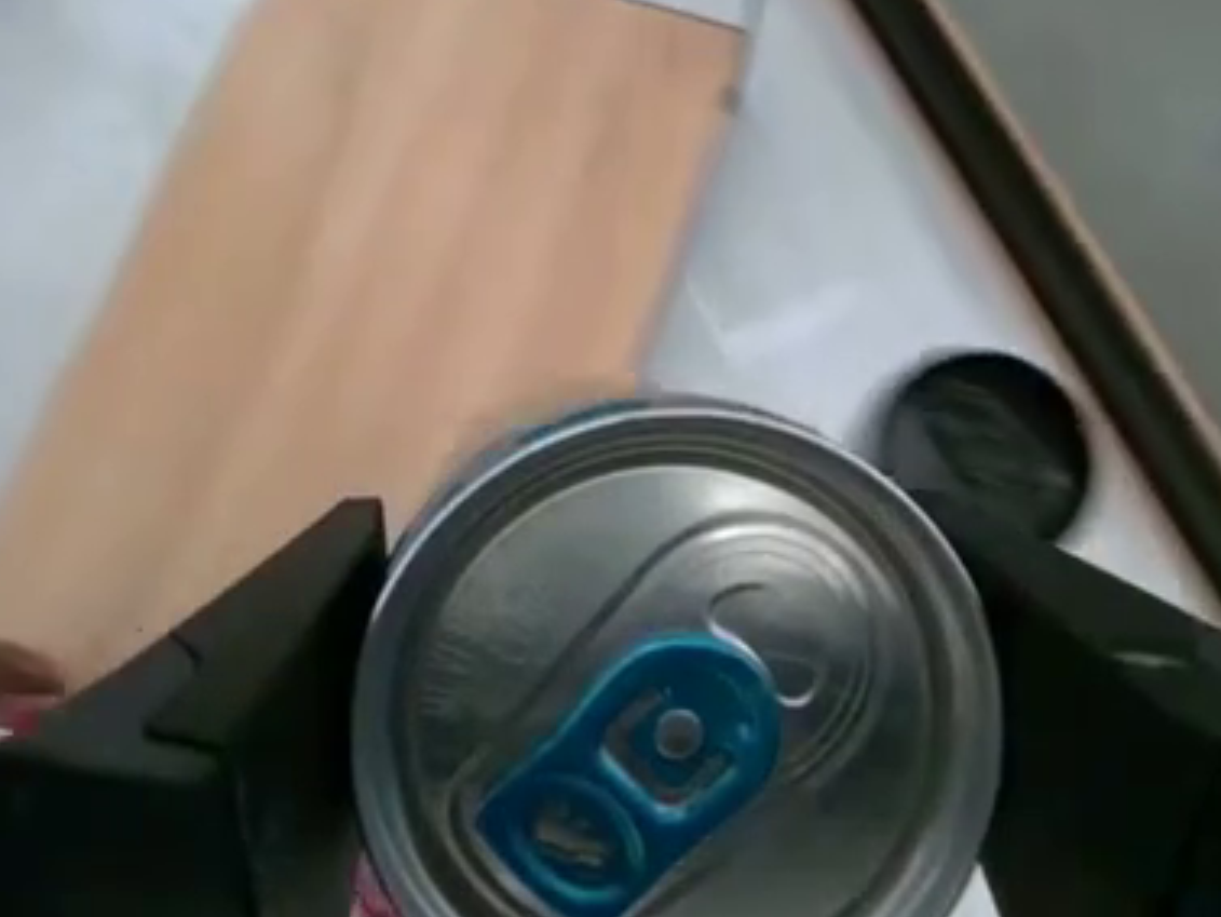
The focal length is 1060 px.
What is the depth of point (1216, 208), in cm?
122.6
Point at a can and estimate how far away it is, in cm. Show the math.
Pixel: (681, 714)
Opposite edges: (357, 682), (995, 682)
Span in the image = 995 - 357 = 638 px
Actual span ≈ 4.9 cm
Depth = focal length · actual span / span in the image = 1060 · 4.9 / 638 = 8.1 cm
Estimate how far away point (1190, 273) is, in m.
1.209
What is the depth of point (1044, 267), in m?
0.423
